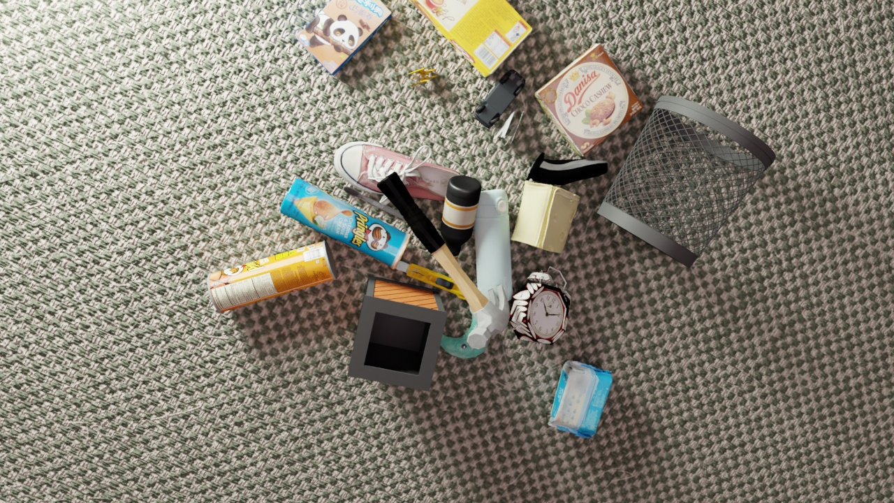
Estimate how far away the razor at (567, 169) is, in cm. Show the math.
Opposite edges: (533, 162), (607, 172)
Physical size parallel to the image plane ≈ 13.7 cm
Size in pixels = sqrt((607 - 533)^2 + (172 - 162)^2) = 75 px
Focal length ≈ 640 px
Distance from the camera = focal length * physical size / size in pixels = 640 * 13.7 / 75 = 116.9 cm
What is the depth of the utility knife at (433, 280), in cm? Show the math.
Opposite edges: (396, 264), (460, 291)
Physical size parallel to the image plane ≈ 13.1 cm
Size in pixels = sqrt((460 - 396)^2 + (291 - 264)^2) = 69 px
Distance from the camera = focal length * physical size / size in pixels = 640 * 13.1 / 69 = 121.5 cm
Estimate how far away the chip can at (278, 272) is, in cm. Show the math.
Opposite edges: (209, 294), (330, 259)
Physical size parallel to the image plane ≈ 22.7 cm
Size in pixels = sqrt((330 - 209)^2 + (294 - 259)^2) = 126 px
Distance from the camera = focal length * physical size / size in pixels = 640 * 22.7 / 126 = 115.3 cm
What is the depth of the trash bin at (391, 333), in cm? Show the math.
Opposite edges: (410, 284), (389, 384)
Physical size parallel to the image plane ≈ 18.2 cm
Size in pixels = sqrt((410 - 389)^2 + (384 - 284)^2) = 102 px
Distance from the camera = focal length * physical size / size in pixels = 640 * 18.2 / 102 = 114.2 cm
